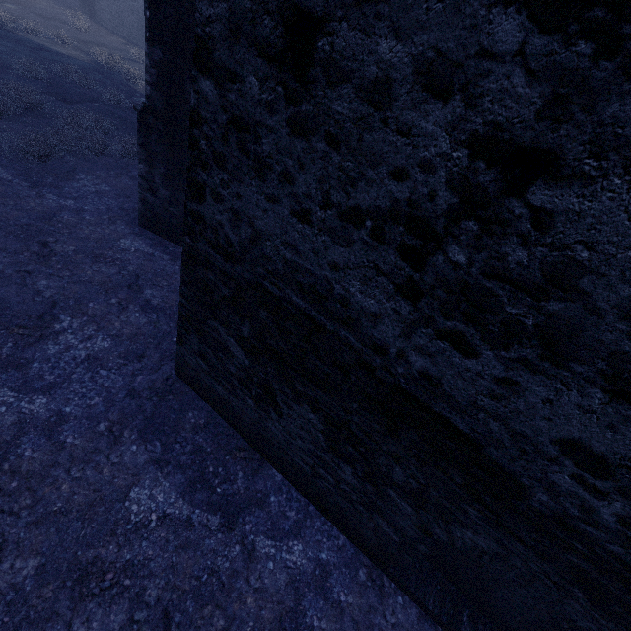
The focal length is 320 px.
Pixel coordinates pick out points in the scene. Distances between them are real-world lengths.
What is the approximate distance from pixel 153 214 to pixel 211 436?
4655 millimetres

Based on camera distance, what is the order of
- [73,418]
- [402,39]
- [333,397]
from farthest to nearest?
[73,418] > [333,397] > [402,39]

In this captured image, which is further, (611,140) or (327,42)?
(327,42)

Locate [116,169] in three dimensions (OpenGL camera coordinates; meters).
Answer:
(-5.04, 3.71, -8.00)

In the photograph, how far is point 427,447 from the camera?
2.31m

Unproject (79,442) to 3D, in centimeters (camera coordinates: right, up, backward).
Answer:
(-259, -139, -346)

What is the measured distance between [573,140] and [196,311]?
324 centimetres

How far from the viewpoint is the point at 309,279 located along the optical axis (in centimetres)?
231

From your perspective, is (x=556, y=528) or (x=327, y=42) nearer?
(x=327, y=42)

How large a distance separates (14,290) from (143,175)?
9.35 feet

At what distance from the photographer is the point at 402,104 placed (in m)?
1.53

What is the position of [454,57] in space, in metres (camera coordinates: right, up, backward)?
(0.60, 1.11, -1.36)

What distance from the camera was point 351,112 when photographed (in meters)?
1.69

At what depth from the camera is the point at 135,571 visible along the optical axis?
2867 millimetres

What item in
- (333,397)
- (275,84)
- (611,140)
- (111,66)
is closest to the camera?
(611,140)

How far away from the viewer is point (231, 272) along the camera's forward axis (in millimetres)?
2816

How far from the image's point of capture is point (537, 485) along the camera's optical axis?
1.93 meters

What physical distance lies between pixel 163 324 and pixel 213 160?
130 inches

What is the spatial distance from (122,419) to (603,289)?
4490 mm

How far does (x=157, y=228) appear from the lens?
21.2 feet

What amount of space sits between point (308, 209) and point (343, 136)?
1.59 feet

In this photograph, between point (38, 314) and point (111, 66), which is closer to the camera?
point (38, 314)

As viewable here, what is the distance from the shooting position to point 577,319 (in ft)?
4.78
